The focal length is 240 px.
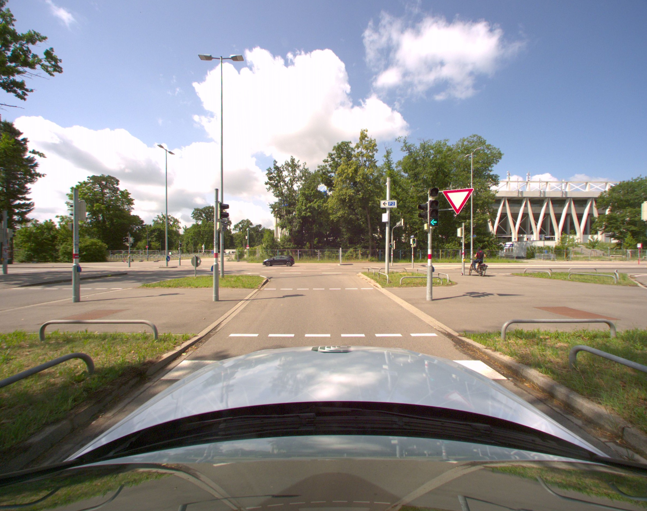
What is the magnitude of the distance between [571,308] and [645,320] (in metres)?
1.31

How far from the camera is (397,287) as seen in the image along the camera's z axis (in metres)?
10.3

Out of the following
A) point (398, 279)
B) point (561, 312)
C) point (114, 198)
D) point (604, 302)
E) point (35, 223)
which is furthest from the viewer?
point (114, 198)

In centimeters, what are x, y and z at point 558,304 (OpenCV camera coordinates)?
(647, 138, 681)

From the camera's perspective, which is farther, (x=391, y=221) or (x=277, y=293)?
(x=391, y=221)

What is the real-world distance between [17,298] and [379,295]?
1229 cm

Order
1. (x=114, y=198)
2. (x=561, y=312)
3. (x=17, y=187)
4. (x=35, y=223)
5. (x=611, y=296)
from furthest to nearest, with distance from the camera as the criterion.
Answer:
1. (x=114, y=198)
2. (x=17, y=187)
3. (x=35, y=223)
4. (x=611, y=296)
5. (x=561, y=312)

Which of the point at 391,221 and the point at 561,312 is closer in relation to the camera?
the point at 561,312

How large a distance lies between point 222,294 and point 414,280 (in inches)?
332

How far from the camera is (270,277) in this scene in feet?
48.5

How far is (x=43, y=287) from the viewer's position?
10.9 metres

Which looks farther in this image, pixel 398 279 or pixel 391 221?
pixel 391 221

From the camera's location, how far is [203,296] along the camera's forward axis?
8.42m

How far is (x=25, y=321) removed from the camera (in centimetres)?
535

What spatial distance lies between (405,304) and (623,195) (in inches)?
3446

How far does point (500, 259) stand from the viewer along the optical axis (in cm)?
4171

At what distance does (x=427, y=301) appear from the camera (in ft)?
24.3

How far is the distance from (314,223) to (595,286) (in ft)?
132

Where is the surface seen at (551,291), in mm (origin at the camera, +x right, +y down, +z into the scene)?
(8124, 1354, 8802)

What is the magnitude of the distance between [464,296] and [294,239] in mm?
39538

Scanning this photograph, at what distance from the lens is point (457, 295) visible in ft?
27.1

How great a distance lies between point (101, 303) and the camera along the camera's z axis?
726 centimetres

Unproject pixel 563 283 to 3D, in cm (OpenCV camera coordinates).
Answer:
(1079, 134, 1109)
